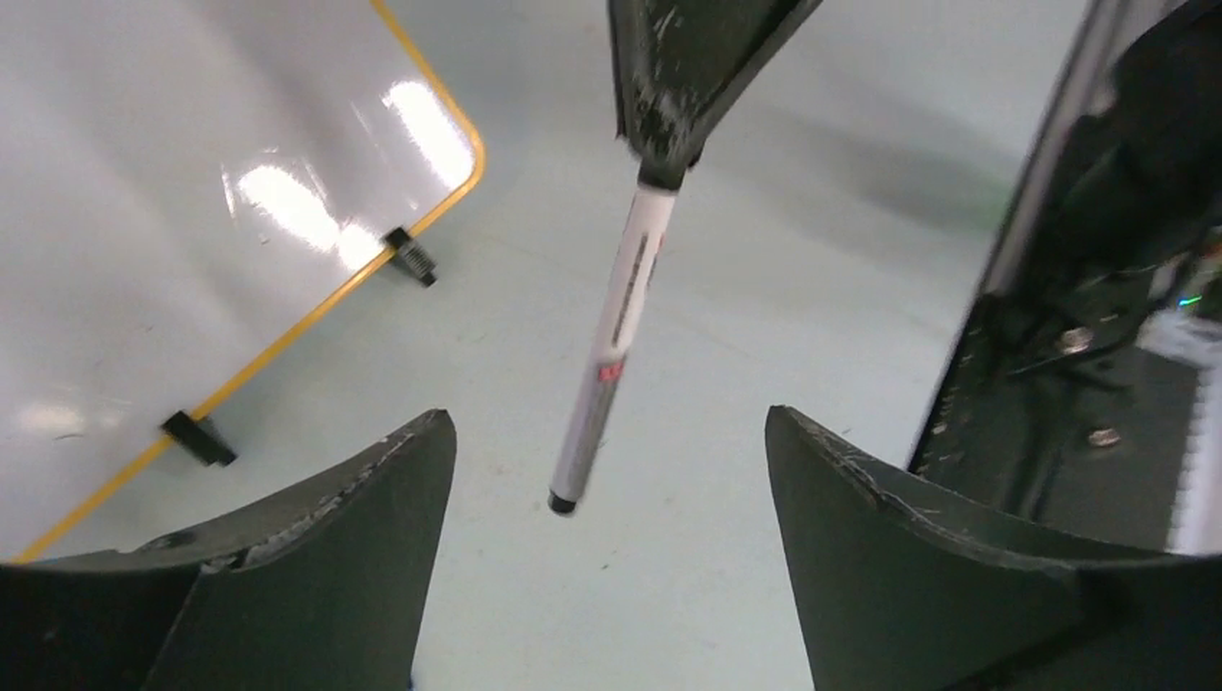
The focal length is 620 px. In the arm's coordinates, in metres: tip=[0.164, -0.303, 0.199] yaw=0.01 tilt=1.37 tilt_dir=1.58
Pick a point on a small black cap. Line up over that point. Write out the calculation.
Small black cap: at (562, 503)
Where the gripper would land: (616, 559)
Gap right in the picture ≈ -0.015 m
Gap up in the picture ≈ -0.007 m (measured parallel to the ground, though from here the point appears above the landing spot)
Picture right, in the arm's axes = (cos(yaw), sin(yaw)) = (cos(0.01), sin(0.01)) = (1.000, 0.010)
Picture up, in the arm's axes = (-sin(yaw), cos(yaw)) = (-0.010, 1.000)
Move = gap right * picture right + gap up * picture up = -0.015 * (1.000, 0.010) + (-0.007) * (-0.010, 1.000) = (-0.015, -0.007) m
Target = tip + move = (0.164, -0.303) + (-0.015, -0.007) = (0.149, -0.310) m
Distance to move = sqrt((-0.015)^2 + (-0.007)^2) = 0.017 m
Already lined up (within 0.02 m)? 0.017 < 0.02, so yes
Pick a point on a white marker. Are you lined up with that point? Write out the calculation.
White marker: at (654, 200)
Where the gripper would land: (616, 559)
Gap right in the picture ≈ 0.011 m
Gap up in the picture ≈ 0.047 m
Picture right, in the arm's axes = (cos(yaw), sin(yaw)) = (cos(0.01), sin(0.01)) = (1.000, 0.010)
Picture up, in the arm's axes = (-sin(yaw), cos(yaw)) = (-0.010, 1.000)
Move = gap right * picture right + gap up * picture up = 0.011 * (1.000, 0.010) + 0.047 * (-0.010, 1.000) = (0.011, 0.047) m
Target = tip + move = (0.164, -0.303) + (0.011, 0.047) = (0.175, -0.256) m
Distance to move = sqrt(0.011^2 + 0.047^2) = 0.048 m
Lined up (within 0.02 m)? 0.048 >= 0.02, so no
